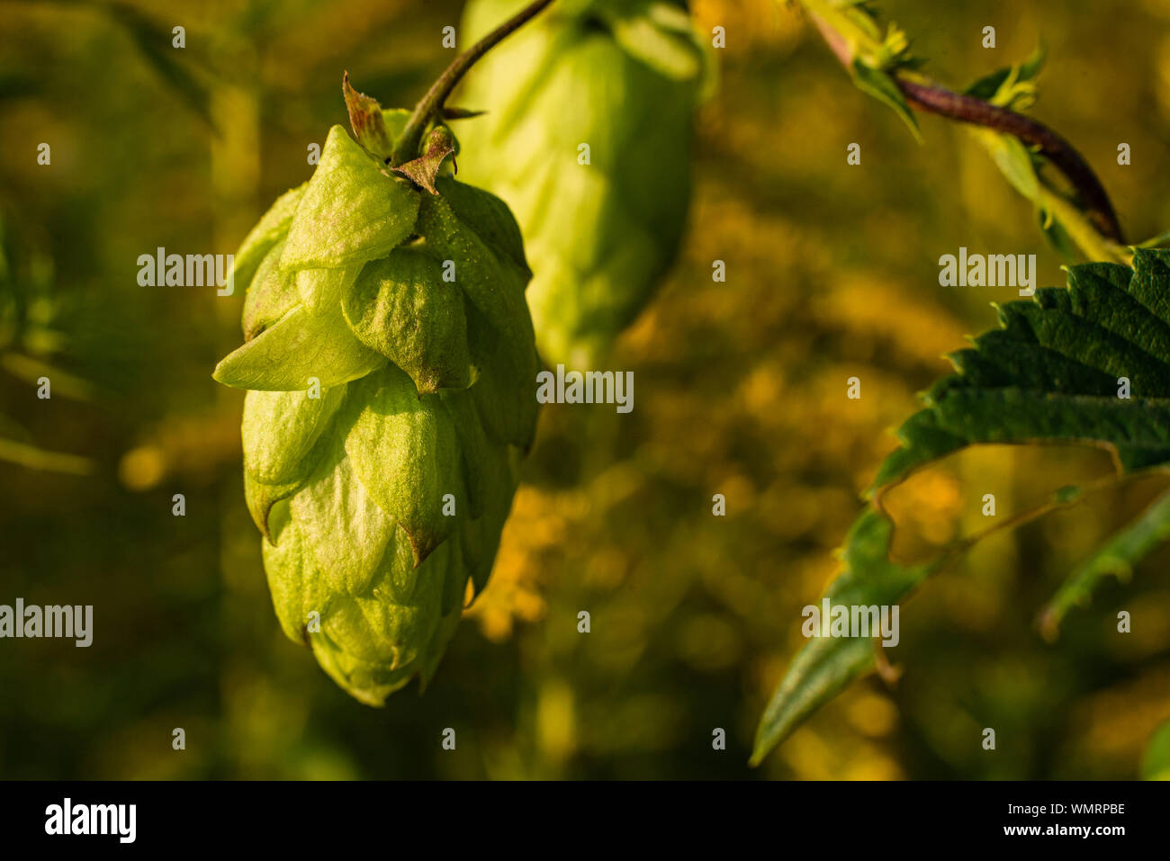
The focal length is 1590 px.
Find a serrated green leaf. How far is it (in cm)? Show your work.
Pixel: (838, 650)
Opposite edges: (759, 763), (892, 524)
Span in the image = sqrt((892 - 759)^2 + (763 - 524)^2) = 274 px
Physical span ≈ 1.9 cm
Distance = focal length * physical span / span in the image = 1590 * 1.9 / 274 = 11.0 cm
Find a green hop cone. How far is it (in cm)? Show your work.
Pixel: (382, 401)
Opposite edges: (373, 701), (387, 112)
Span in the image = sqrt((387 - 373)^2 + (701 - 112)^2) = 589 px
Physical span ≈ 4.5 cm
Distance = focal length * physical span / span in the image = 1590 * 4.5 / 589 = 12.1 cm
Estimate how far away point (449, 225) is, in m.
0.119
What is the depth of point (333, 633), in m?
0.126
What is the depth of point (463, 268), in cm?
11.9
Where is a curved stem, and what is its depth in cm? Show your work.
Pixel: (999, 124)
Opposite edges: (810, 14), (1123, 238)
Span in the image = sqrt((1123 - 810)^2 + (238 - 14)^2) = 385 px
Physical span ≈ 3.1 cm
Distance = focal length * physical span / span in the image = 1590 * 3.1 / 385 = 12.8 cm
